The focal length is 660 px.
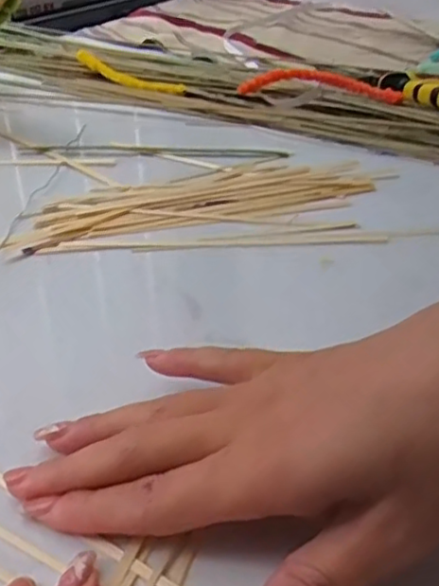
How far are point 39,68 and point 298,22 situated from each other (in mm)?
302

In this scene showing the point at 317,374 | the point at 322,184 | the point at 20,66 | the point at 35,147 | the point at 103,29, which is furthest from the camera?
the point at 103,29

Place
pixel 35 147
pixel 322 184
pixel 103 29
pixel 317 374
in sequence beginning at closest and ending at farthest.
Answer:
pixel 317 374
pixel 322 184
pixel 35 147
pixel 103 29

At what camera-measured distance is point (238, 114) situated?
49.0cm

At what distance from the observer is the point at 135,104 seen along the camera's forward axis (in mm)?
521

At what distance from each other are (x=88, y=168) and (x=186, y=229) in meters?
0.104

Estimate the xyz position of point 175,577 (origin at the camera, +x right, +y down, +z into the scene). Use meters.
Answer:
(-0.013, 0.084, 0.200)

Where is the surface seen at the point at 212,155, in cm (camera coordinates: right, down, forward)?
(-0.5, -9.2, 43.9)

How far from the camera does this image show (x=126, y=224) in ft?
1.197

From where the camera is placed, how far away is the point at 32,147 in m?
0.453

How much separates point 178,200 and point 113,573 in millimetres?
229

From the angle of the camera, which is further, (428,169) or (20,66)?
(20,66)

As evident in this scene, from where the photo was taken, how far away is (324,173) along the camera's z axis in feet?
1.348

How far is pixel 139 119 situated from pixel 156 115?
0.014 m

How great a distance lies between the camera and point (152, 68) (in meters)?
0.551

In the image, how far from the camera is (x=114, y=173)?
42.6 cm

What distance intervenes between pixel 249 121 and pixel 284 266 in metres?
0.181

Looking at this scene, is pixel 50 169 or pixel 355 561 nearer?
pixel 355 561

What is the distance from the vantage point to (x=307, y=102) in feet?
1.615

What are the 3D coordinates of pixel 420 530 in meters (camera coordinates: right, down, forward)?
(0.053, 0.062, 0.179)

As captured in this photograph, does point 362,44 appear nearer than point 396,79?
No

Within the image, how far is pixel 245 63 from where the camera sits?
1.936 ft

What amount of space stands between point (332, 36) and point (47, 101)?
1.036 feet
